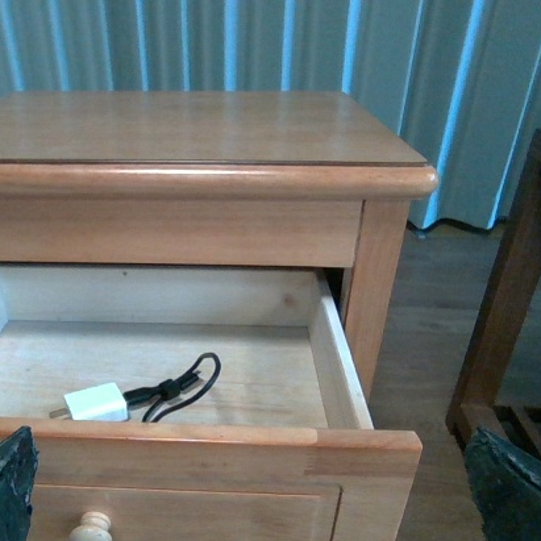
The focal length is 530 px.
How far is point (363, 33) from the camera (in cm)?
133.5
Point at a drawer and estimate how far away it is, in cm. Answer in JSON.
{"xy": [269, 487], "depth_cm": 30.1}
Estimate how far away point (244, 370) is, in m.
0.51
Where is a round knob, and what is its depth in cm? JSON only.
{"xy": [90, 539], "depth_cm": 30.6}
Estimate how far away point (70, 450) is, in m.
0.29
